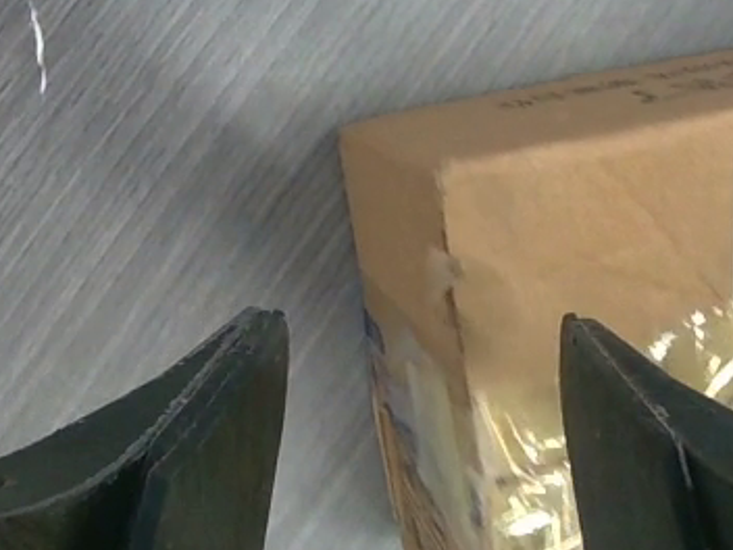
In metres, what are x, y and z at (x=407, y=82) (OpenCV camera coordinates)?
(0.013, -0.059, 0.248)

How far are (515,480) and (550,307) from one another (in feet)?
0.13

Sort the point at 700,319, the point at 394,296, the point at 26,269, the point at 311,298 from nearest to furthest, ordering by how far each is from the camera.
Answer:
the point at 700,319, the point at 394,296, the point at 26,269, the point at 311,298

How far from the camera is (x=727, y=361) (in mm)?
192

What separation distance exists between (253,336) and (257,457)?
0.02 metres

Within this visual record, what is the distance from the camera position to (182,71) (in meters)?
0.23

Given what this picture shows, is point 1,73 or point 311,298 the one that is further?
point 311,298

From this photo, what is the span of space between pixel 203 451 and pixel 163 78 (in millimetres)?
159

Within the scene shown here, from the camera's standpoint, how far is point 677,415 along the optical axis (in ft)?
0.30

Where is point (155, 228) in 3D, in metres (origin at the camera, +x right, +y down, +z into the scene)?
(-0.060, -0.014, 0.241)

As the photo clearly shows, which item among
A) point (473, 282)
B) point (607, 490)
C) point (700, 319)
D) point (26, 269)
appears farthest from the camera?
point (26, 269)

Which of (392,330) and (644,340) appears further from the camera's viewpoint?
(392,330)

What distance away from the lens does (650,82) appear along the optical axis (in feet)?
0.75

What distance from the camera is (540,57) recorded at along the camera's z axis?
25.7cm

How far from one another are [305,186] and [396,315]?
0.06 m

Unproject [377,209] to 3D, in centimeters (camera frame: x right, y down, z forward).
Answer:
(0.3, -1.7, 21.4)

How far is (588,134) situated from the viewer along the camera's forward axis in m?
0.17

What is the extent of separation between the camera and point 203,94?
23.5 cm

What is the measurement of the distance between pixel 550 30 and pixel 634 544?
0.649ft

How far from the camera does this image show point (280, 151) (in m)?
0.24

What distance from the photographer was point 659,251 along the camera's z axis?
0.18 meters

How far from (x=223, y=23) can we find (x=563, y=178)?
0.12 metres

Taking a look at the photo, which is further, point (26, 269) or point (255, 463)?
point (26, 269)
